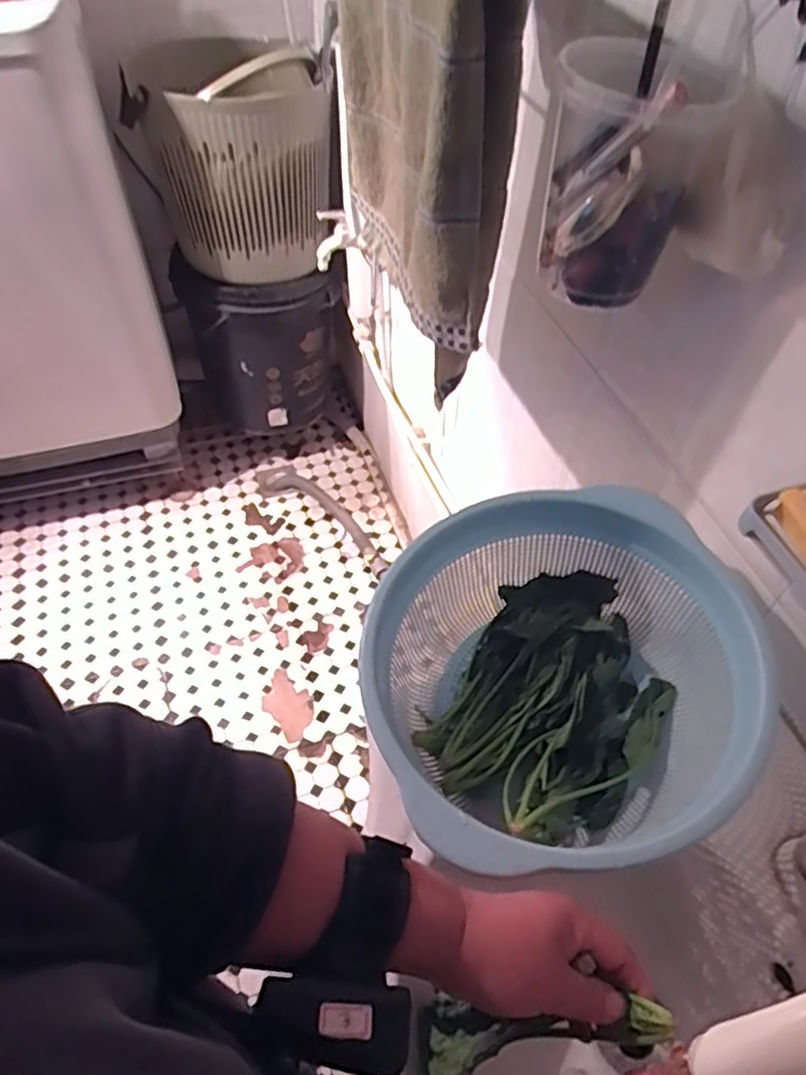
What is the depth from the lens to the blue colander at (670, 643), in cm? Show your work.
Edges: (358, 682), (775, 682)
Actual span across the line of sight ≈ 31.8 cm
Span in pixels = 775 - 358 = 417 px
Focal length ≈ 670 px
Depth = focal length * actual span / span in pixels = 670 * 31.8 / 417 = 51.1 cm
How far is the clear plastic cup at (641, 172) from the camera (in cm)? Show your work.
Edges: (672, 45), (577, 306)
Actual span across the line of sight ≈ 19.8 cm
Span in pixels = sqrt((672 - 577)^2 + (306 - 45)^2) = 278 px
Depth = focal length * actual span / span in pixels = 670 * 19.8 / 278 = 47.7 cm
